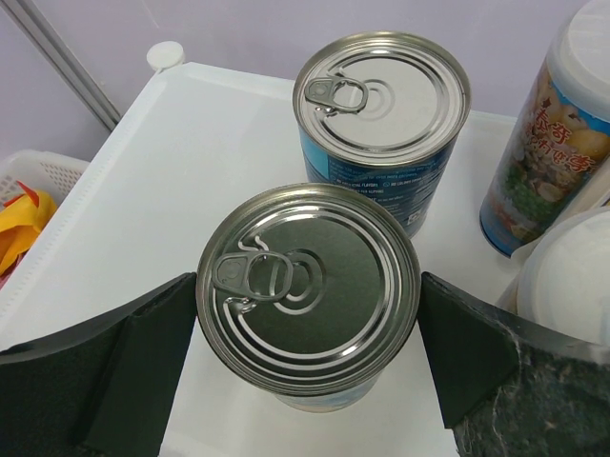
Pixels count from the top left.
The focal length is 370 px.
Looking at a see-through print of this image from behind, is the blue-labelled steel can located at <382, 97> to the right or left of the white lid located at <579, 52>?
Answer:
right
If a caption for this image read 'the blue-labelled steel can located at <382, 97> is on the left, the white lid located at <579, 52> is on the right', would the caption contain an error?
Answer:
no
